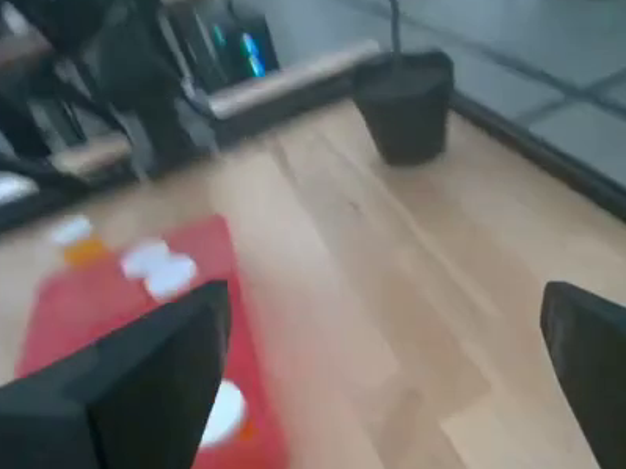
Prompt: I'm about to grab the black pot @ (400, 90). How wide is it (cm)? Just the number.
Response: 9.6

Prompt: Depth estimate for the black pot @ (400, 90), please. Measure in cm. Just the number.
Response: 56.1

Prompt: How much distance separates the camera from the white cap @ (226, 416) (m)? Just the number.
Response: 0.317

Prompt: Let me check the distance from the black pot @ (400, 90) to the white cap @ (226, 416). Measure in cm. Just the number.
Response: 39.0

